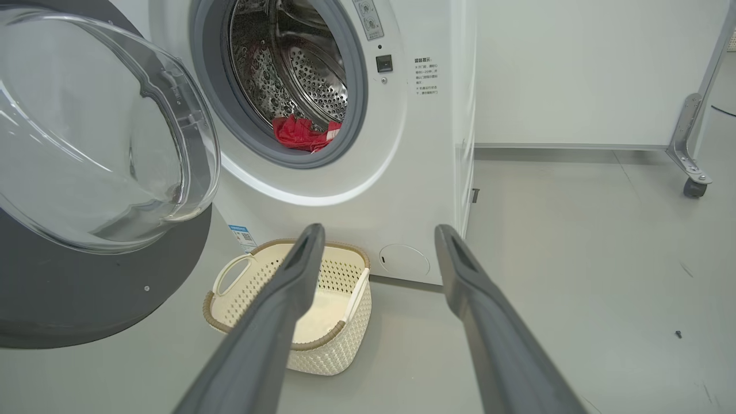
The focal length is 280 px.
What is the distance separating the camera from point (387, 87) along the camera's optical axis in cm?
40.2

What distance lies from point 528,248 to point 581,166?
482 mm

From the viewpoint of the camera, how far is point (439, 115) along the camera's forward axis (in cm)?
39.0

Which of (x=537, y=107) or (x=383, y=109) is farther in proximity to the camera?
(x=537, y=107)

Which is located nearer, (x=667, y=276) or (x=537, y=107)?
(x=667, y=276)

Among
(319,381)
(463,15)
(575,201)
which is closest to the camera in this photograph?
(463,15)

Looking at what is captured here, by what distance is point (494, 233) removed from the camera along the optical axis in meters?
0.744

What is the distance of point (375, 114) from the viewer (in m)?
0.436

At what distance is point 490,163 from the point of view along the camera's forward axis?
3.521ft

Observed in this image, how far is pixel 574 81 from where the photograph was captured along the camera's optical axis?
748 millimetres

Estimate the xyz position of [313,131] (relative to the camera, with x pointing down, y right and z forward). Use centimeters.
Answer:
(-20.6, -11.4, 59.7)

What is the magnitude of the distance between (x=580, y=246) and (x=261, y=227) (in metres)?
0.775

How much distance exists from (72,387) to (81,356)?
0.289ft

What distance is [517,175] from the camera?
37.61 inches

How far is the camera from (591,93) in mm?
750

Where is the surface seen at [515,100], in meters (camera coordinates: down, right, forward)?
(-0.386, 0.451, 0.837)

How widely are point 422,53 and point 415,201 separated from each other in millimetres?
225

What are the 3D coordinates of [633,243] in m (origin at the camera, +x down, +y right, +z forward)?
(0.037, 0.619, 0.622)

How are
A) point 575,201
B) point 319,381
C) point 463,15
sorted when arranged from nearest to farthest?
1. point 463,15
2. point 319,381
3. point 575,201

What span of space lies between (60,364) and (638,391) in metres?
1.178

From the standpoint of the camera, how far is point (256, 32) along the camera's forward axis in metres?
0.502

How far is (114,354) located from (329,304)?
1.733 feet
